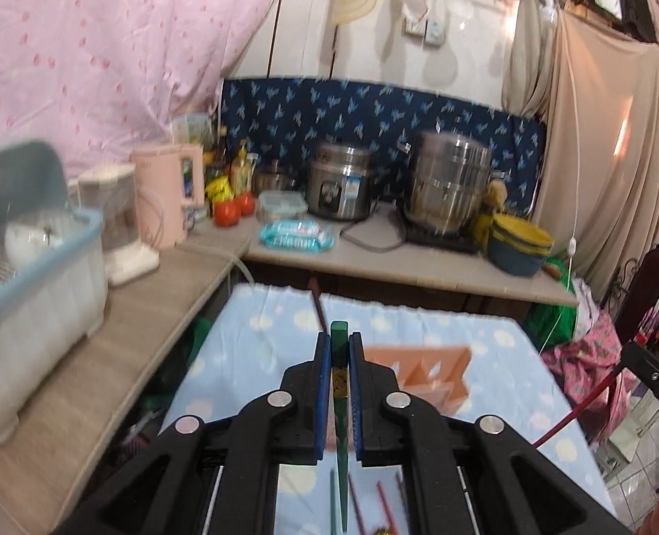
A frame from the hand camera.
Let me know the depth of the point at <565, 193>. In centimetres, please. 98.2 centimetres
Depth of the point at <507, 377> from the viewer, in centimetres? 49.0 centimetres
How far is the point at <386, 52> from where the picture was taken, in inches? 41.9 inches
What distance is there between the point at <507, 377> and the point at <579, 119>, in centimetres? 113.1 centimetres
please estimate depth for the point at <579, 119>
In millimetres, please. 819 millimetres
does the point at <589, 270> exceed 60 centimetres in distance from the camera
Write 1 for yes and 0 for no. 1
